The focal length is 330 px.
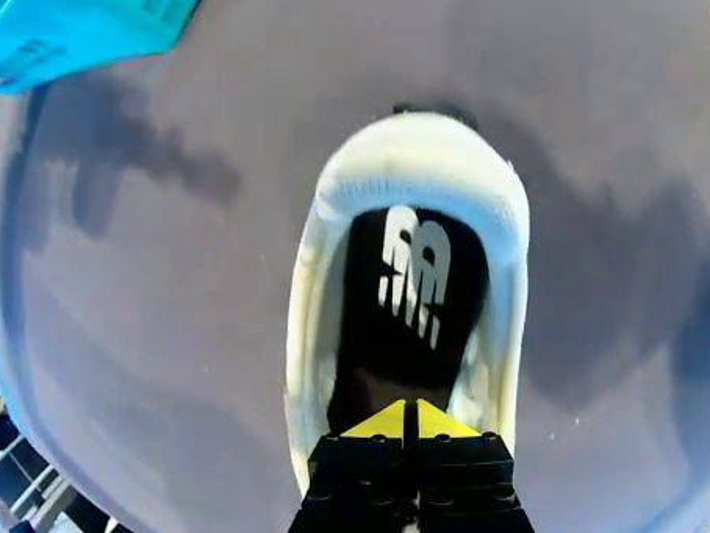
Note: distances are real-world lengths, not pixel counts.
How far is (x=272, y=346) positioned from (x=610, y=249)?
0.21 meters

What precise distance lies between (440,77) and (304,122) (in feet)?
0.25

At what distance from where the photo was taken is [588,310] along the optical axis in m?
0.16

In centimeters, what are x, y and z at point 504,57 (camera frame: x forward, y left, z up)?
(14.3, -7.7, 11.9)

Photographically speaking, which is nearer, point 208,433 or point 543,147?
point 543,147

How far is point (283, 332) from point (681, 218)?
0.905 feet

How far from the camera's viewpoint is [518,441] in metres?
0.19

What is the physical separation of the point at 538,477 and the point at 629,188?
22.7 cm

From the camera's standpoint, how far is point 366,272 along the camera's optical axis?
139mm

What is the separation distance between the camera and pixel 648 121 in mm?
132

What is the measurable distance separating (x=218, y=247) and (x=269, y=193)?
0.05m

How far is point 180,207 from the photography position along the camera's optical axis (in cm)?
18.6

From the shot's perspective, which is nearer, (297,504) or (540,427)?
(540,427)

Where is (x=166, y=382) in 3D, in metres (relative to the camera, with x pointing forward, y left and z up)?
(0.216, 0.151, -0.086)

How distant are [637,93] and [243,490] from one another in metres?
0.43

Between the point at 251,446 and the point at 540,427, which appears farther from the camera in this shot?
the point at 251,446

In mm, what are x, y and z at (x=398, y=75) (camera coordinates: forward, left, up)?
(155, -19, 102)

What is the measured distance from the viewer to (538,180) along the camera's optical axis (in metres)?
0.15

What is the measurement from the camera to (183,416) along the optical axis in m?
0.22

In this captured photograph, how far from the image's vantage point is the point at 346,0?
149mm

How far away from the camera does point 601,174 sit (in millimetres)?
146
